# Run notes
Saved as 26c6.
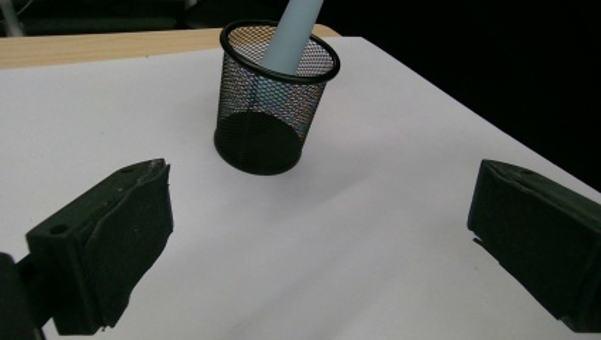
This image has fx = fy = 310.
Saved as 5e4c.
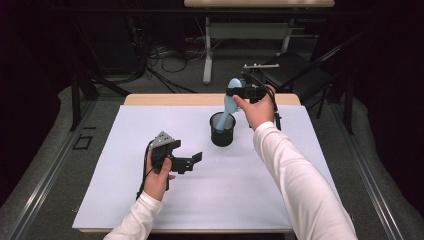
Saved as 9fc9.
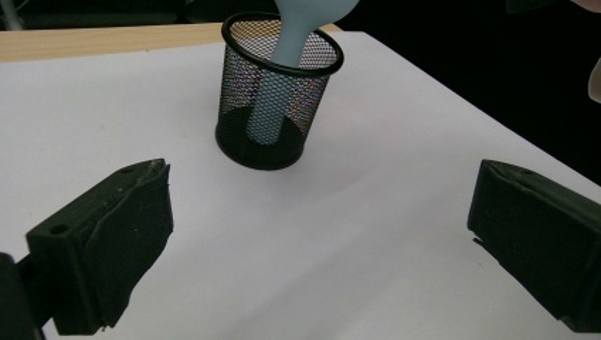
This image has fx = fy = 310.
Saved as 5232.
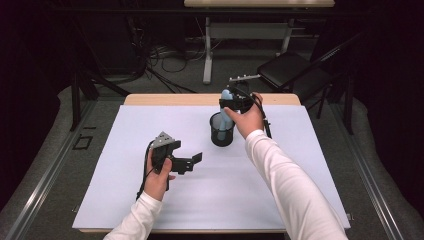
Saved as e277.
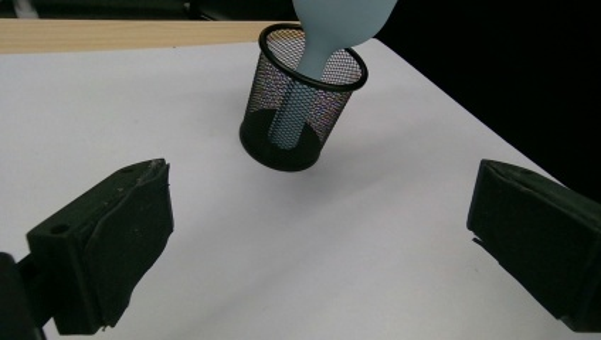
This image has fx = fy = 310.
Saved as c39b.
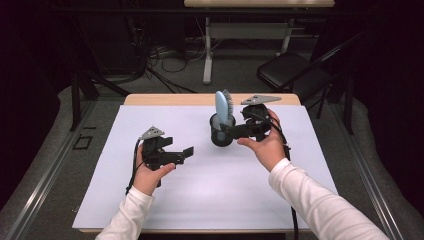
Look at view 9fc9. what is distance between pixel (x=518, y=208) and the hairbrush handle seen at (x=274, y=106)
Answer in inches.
7 inches
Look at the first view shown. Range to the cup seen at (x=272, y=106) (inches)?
9 inches
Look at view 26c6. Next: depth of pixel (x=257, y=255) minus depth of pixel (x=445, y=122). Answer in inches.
-9 inches
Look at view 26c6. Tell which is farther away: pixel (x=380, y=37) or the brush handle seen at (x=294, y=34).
pixel (x=380, y=37)
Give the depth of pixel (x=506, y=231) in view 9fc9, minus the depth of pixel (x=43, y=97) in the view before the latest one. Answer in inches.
-7 inches
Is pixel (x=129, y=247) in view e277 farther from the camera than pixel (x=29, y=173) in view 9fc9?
no
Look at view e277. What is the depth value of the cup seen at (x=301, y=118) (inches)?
10 inches
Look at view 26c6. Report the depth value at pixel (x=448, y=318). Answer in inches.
9 inches
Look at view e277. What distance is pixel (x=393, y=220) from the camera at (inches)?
12 inches
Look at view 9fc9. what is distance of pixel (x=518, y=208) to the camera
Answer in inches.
3 inches
